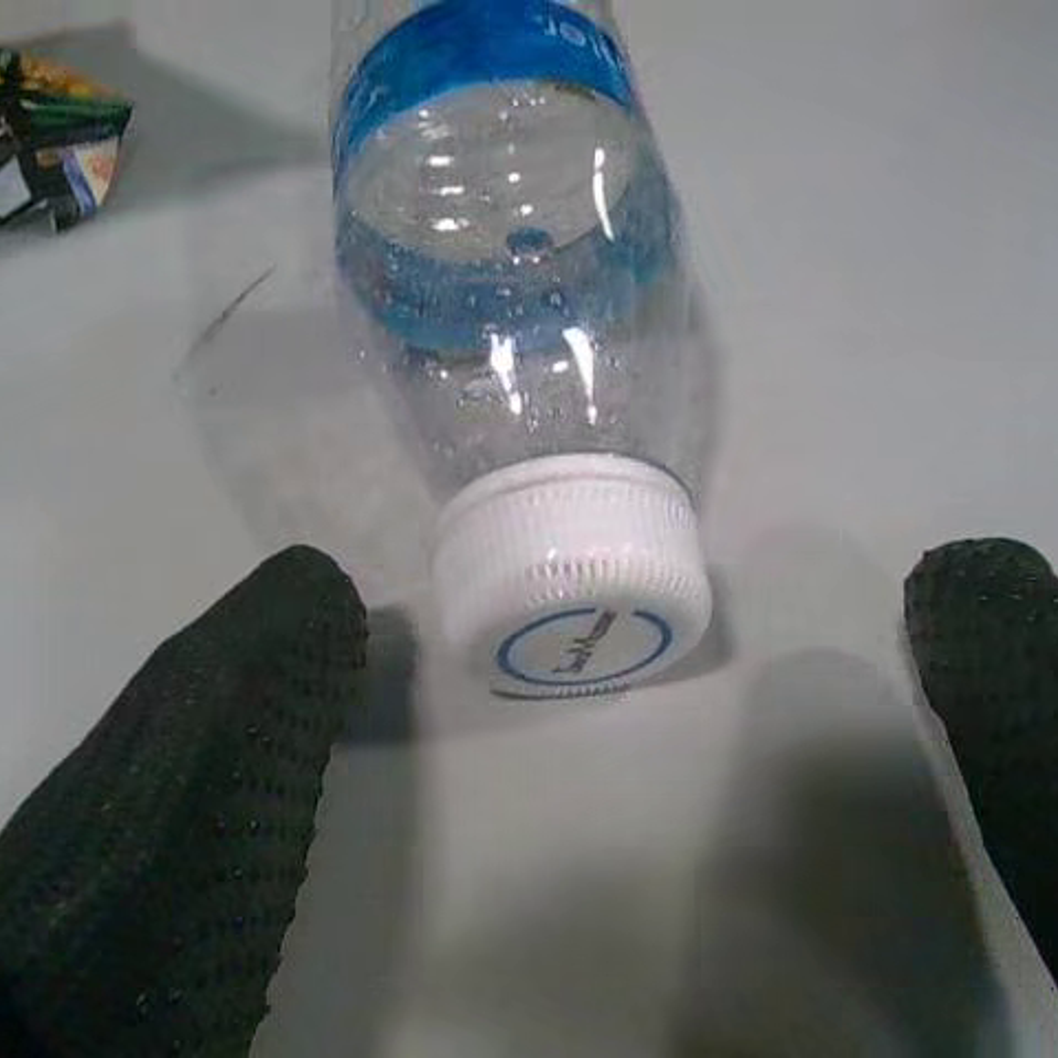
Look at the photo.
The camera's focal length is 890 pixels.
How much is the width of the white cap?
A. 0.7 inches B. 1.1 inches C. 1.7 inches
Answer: B
